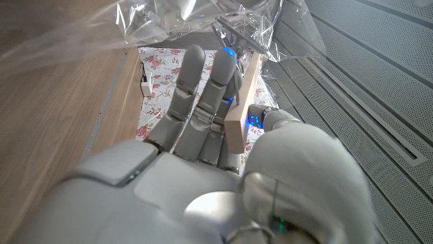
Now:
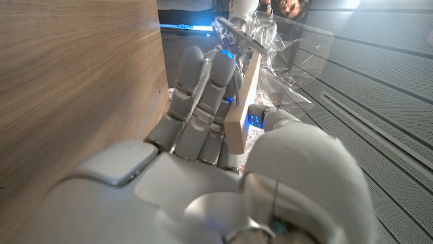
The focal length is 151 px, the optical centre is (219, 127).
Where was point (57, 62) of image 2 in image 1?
out of view
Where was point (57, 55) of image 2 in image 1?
out of view
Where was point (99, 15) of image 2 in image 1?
out of view
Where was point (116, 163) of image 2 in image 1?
on the gripper
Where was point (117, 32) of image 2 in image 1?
out of view
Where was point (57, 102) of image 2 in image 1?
out of view
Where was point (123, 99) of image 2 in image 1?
[76, 66]
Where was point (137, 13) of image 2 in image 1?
out of view
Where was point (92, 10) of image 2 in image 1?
out of view
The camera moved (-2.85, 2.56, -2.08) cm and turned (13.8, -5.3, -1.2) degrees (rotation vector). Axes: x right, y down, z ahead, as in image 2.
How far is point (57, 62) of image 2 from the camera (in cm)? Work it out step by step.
Same point in image 1: out of view, so can't triangulate
Estimated depth ≈ 23.7 cm
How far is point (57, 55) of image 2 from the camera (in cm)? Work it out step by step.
Same point in image 1: out of view, so can't triangulate
Estimated depth ≈ 23.8 cm
